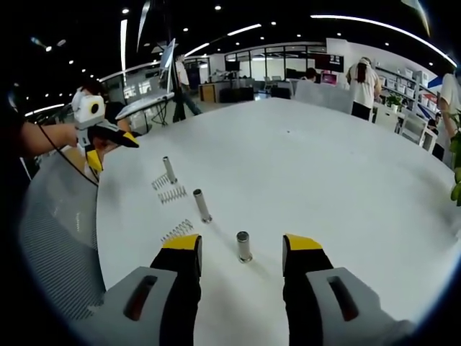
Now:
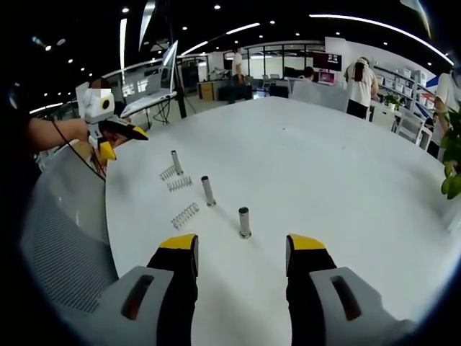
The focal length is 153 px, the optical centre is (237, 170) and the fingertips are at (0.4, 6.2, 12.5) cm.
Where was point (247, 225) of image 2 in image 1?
[247, 250]
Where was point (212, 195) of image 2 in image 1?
[206, 210]
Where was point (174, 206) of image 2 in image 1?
[166, 220]
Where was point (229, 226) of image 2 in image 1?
[226, 247]
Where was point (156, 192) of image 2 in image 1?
[148, 202]
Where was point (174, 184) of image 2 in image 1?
[167, 194]
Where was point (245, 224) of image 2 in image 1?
[245, 249]
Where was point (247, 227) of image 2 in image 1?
[247, 251]
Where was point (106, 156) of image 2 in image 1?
[94, 166]
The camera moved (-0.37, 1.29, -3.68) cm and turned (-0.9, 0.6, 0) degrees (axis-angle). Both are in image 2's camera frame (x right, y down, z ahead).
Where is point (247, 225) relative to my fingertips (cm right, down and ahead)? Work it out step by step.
Match in image 1: (247, 250)
Lens distortion: too large to triangulate
Depth by eye ≈ 18.6 cm
Right of the camera ≈ 1.2 cm
Down from the camera ≈ 7.1 cm
From the fingertips = (right, down, depth) - fingertips = (1.2, 7.1, 18.6) - (0.4, 6.2, 12.5) = (0.8, 0.9, 6.1) cm
If I closed now, would that point be between the fingertips? no
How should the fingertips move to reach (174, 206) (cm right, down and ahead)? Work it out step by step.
Match in image 1: (166, 220)
Lens distortion: too large to triangulate
Depth by eye ≈ 25.5 cm
Right of the camera ≈ -11.4 cm
Down from the camera ≈ 6.6 cm
From the fingertips = (right, down, depth) - fingertips = (-11.4, 6.6, 25.5) - (0.4, 6.2, 12.5) = (-11.8, 0.4, 13.0) cm
If I closed now, would that point be between the fingertips? no
